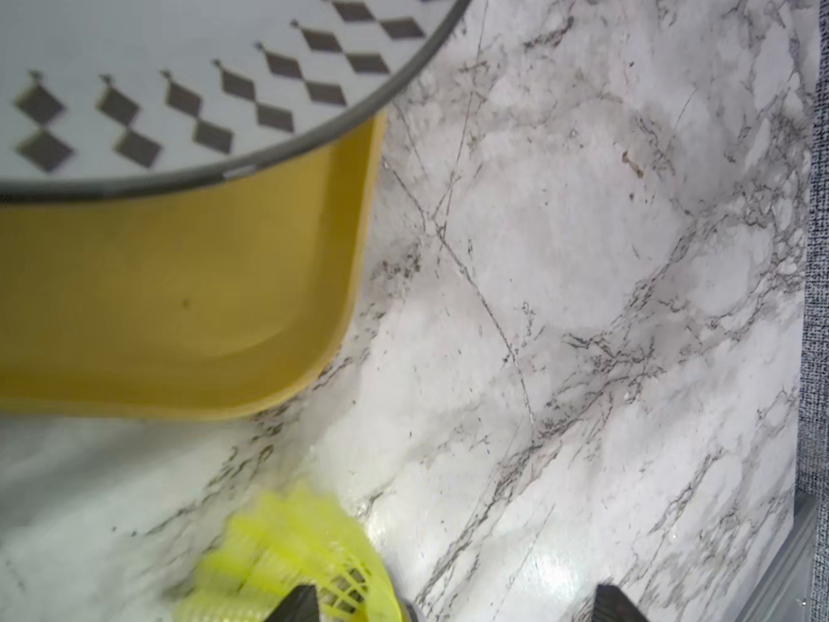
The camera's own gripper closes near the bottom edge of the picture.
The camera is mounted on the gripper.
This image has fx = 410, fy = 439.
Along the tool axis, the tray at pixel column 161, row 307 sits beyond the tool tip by 3.2 cm.
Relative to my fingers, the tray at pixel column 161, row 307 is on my left.
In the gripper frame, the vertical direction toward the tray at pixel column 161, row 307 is up.
